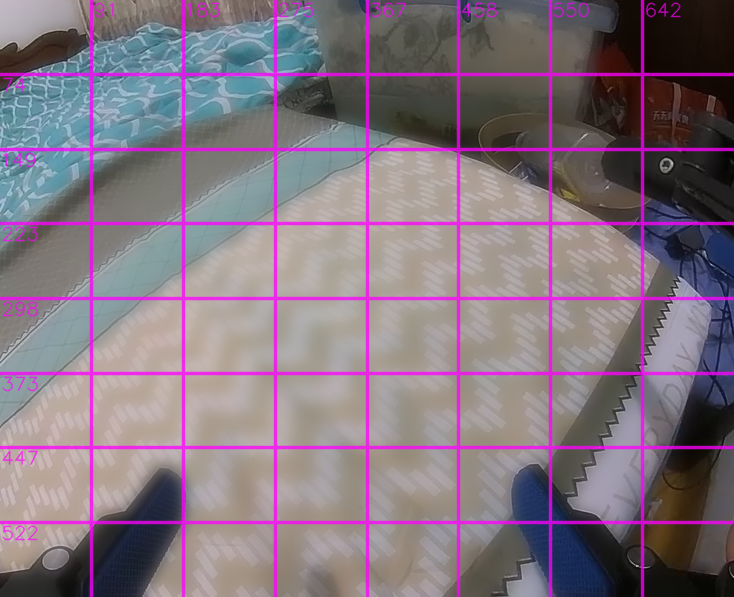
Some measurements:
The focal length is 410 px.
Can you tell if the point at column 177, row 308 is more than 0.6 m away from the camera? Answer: Nope.
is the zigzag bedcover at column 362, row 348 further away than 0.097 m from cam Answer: Yep.
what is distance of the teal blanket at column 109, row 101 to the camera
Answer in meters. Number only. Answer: 0.870
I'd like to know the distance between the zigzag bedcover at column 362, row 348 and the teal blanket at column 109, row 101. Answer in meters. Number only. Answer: 1.115
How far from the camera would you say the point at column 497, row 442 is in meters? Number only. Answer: 0.183
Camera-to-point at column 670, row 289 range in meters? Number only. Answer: 0.243
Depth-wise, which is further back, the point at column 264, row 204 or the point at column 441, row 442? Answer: point at column 264, row 204
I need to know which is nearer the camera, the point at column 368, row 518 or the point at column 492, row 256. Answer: point at column 368, row 518
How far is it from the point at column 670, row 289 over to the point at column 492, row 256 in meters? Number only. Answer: 0.142
